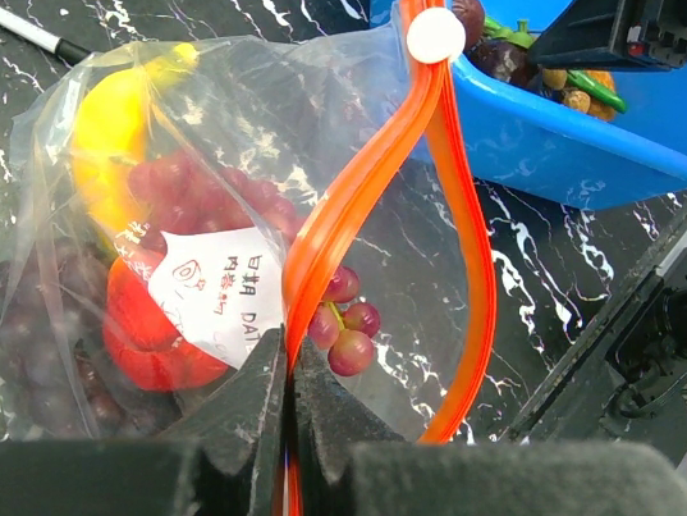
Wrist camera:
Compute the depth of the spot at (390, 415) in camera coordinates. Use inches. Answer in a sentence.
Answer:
The range from the camera to the spot at (390, 415) is 14.7 in.
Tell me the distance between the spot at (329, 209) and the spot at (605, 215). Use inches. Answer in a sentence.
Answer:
The direct distance between the spot at (329, 209) and the spot at (605, 215) works out to 19.4 in.
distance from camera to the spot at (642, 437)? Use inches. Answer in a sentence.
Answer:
In camera coordinates, the spot at (642, 437) has a depth of 19.1 in.
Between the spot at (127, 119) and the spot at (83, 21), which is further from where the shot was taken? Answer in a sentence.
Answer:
Of the spot at (83, 21) and the spot at (127, 119), the one farther from the camera is the spot at (83, 21).
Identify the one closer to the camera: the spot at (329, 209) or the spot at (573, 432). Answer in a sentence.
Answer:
For the spot at (329, 209) versus the spot at (573, 432), closer to the camera is the spot at (329, 209).
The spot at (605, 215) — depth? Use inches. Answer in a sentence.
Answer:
In camera coordinates, the spot at (605, 215) has a depth of 21.7 in.
